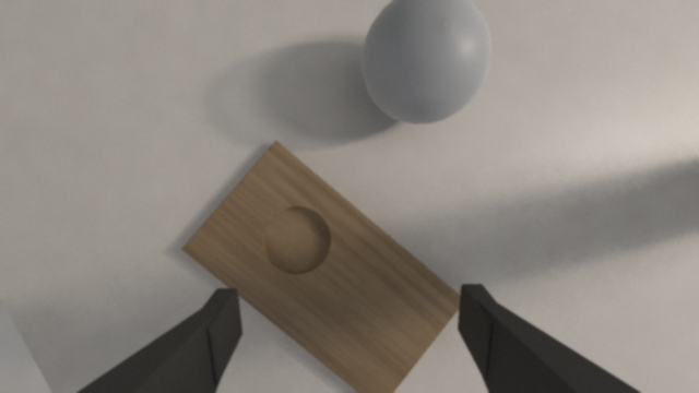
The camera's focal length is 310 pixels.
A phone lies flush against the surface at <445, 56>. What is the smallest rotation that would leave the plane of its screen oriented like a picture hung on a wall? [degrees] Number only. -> 67
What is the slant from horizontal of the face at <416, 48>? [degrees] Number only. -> 26
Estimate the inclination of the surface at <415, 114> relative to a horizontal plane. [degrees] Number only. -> 78
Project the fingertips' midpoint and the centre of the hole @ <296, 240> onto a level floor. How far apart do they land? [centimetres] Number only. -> 3
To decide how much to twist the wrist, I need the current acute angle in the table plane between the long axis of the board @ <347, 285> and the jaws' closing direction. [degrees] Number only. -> 41
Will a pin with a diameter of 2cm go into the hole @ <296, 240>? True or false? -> True
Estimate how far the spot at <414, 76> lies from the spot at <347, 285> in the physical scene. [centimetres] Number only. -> 12
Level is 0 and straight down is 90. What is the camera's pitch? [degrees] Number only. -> 85
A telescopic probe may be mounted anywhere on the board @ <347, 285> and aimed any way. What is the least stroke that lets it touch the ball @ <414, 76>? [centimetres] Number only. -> 5
